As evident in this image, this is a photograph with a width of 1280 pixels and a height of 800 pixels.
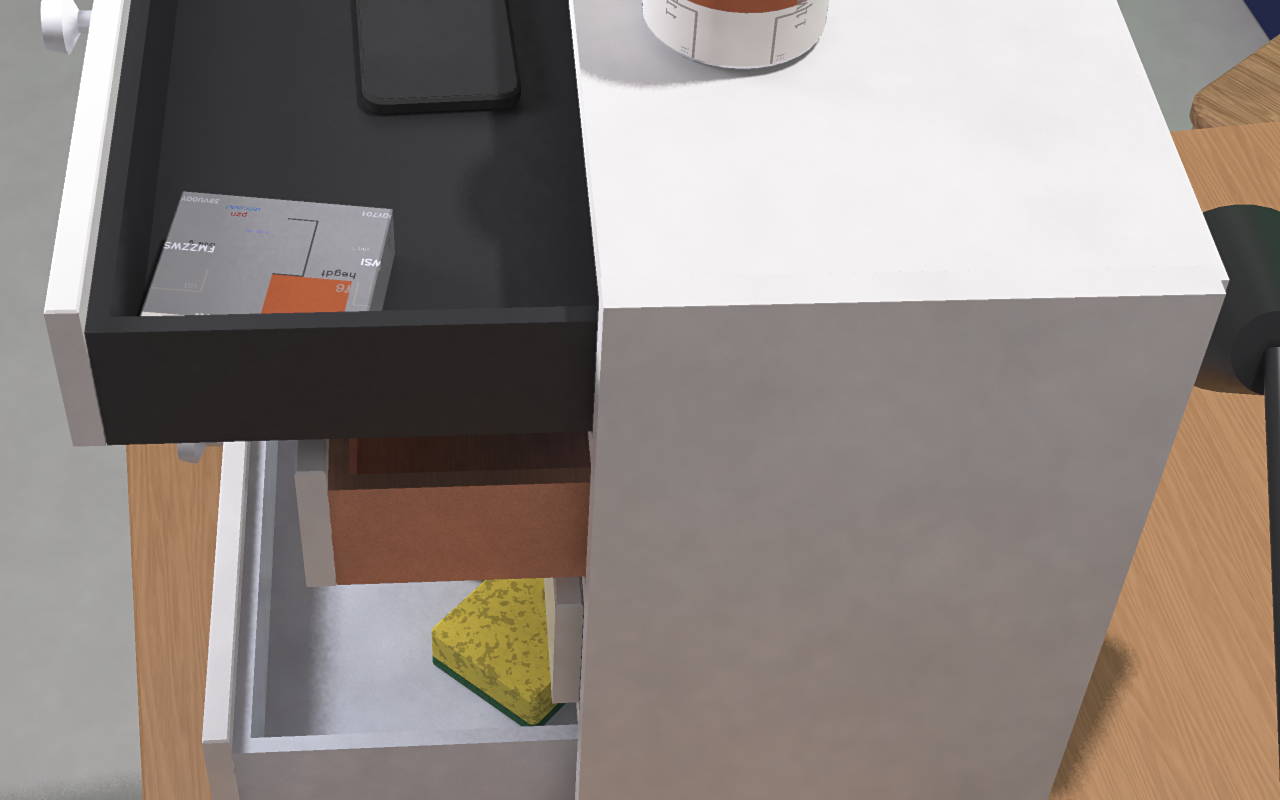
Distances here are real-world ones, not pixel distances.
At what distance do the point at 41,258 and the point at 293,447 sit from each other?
171.6cm

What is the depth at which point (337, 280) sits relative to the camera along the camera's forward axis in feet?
2.644

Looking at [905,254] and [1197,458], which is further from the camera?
[1197,458]

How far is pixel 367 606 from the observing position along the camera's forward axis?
106.5 cm

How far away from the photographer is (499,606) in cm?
103.4

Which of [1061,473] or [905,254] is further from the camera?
[1061,473]

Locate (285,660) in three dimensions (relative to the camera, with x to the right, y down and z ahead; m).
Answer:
(-0.178, 0.131, 1.040)

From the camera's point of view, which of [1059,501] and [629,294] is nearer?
[629,294]

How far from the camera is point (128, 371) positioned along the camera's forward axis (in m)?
0.752

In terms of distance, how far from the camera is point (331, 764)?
0.947 metres

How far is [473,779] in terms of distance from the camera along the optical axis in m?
0.966

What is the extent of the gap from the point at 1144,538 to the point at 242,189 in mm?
638

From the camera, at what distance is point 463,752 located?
3.113 ft

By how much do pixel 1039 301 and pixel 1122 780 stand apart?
496mm

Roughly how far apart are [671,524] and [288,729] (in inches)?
11.80

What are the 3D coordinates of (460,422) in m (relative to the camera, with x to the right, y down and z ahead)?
(-0.068, 0.009, 0.787)

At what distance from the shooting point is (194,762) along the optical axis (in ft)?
3.679
